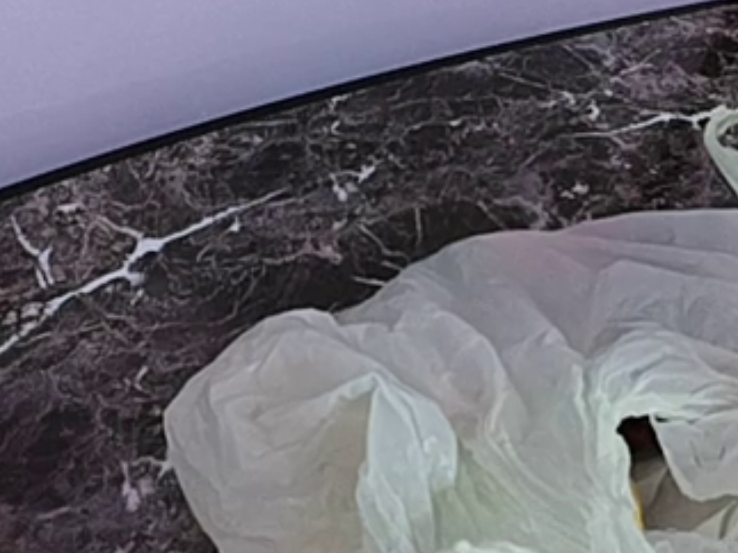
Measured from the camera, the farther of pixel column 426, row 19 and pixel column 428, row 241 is pixel column 426, row 19.
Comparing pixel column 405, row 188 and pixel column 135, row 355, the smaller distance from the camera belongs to pixel column 135, row 355.
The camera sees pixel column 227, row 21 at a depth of 54.5 cm.
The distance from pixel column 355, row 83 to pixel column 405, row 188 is 15.5 cm.
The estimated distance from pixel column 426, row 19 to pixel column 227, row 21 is 18.7 cm.
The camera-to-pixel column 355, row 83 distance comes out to 65.1 cm.
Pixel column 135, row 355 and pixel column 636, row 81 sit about 50.3 cm from each other.
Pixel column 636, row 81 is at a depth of 67.7 cm.
